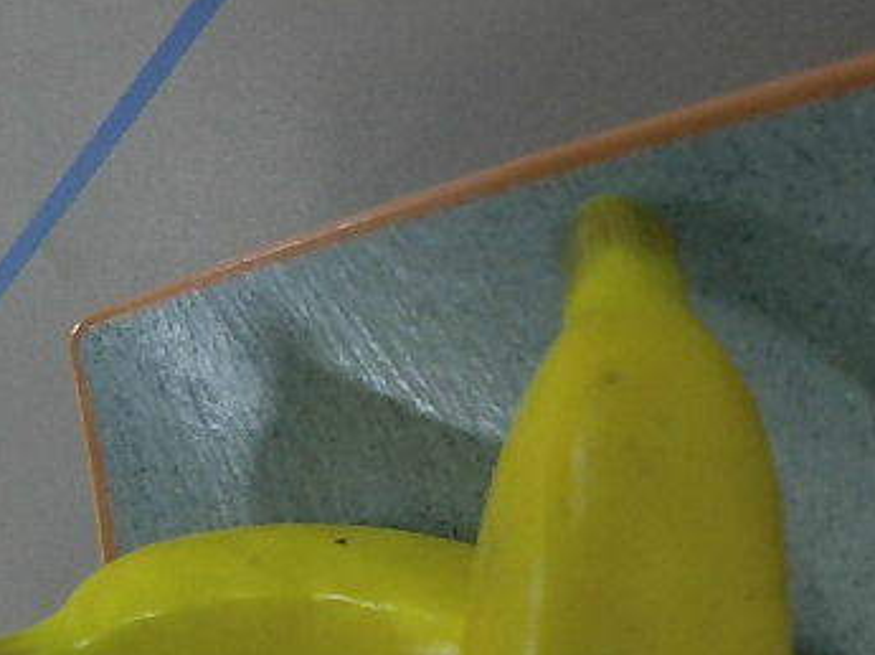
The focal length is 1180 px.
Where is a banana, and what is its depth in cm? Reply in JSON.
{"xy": [627, 651], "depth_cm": 11.7}
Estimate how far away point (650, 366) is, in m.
0.137
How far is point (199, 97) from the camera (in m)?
0.343
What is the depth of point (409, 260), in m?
0.220
